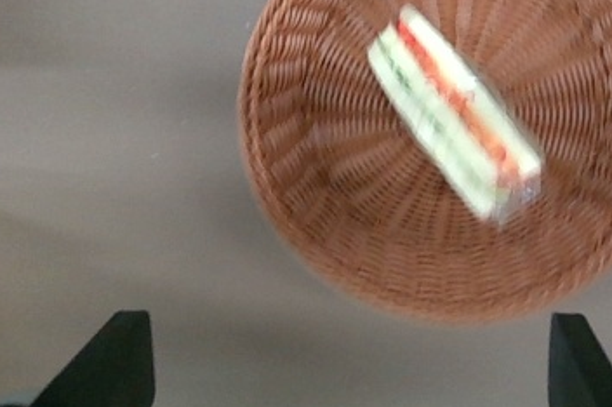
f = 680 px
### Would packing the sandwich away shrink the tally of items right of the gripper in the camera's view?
Yes

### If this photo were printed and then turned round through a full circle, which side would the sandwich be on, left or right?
Right

